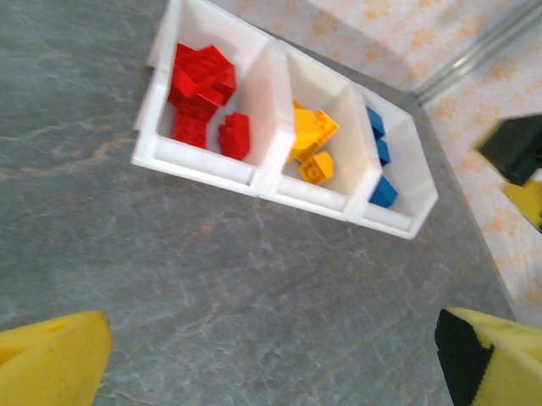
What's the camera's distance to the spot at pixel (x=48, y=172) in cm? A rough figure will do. about 26 cm
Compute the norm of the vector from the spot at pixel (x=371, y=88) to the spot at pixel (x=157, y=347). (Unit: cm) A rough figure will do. about 60 cm
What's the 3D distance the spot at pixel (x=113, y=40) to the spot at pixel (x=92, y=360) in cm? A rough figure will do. about 36 cm
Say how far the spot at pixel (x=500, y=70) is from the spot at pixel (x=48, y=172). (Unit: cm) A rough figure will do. about 80 cm
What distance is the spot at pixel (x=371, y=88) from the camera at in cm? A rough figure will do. about 65 cm
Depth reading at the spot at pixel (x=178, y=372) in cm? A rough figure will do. about 25 cm
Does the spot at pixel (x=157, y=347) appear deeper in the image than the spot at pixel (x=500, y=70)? no
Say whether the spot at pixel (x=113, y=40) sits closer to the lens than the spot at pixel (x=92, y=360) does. no
